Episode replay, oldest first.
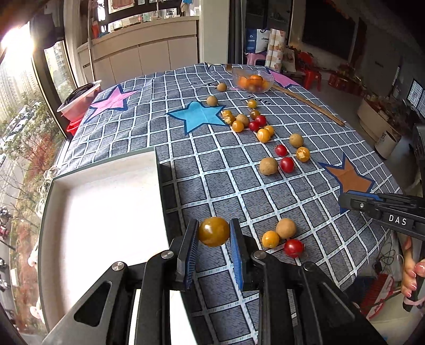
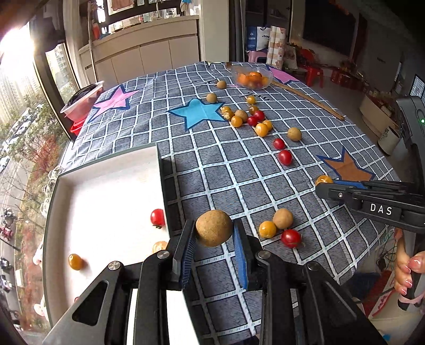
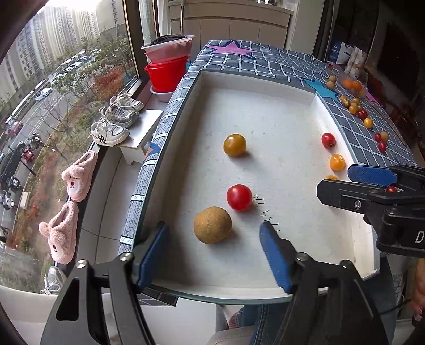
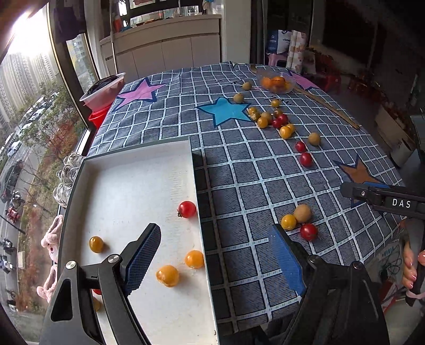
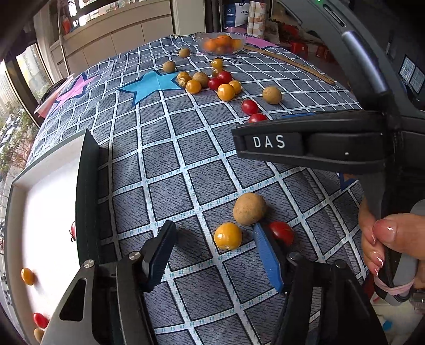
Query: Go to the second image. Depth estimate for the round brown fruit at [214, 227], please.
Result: In camera coordinates, the round brown fruit at [214, 227] has a depth of 10.6cm.
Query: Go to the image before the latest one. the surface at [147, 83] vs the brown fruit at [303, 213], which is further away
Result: From the camera's viewpoint, the farther of the surface at [147, 83] and the brown fruit at [303, 213] is the surface at [147, 83].
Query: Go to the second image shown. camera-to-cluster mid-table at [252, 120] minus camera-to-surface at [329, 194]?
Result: Behind the surface at [329, 194], at a greater camera distance, sits the cluster mid-table at [252, 120], by 14.3cm.
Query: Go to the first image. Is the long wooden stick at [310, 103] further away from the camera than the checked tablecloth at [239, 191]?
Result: yes
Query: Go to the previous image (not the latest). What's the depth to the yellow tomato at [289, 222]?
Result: Seen from the camera, the yellow tomato at [289, 222] lies at a depth of 18.3cm.
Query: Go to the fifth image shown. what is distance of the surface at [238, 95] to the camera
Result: The surface at [238, 95] has a depth from the camera of 21.0cm.
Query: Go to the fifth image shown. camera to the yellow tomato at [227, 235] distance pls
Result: Looking through the camera, the yellow tomato at [227, 235] is about 10.7cm away.
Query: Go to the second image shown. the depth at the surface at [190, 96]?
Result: The surface at [190, 96] is at a depth of 38.6cm.
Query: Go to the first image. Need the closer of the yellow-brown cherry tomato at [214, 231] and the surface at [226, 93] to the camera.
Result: Looking at the yellow-brown cherry tomato at [214, 231] and the surface at [226, 93], the camera sits closer to the yellow-brown cherry tomato at [214, 231].
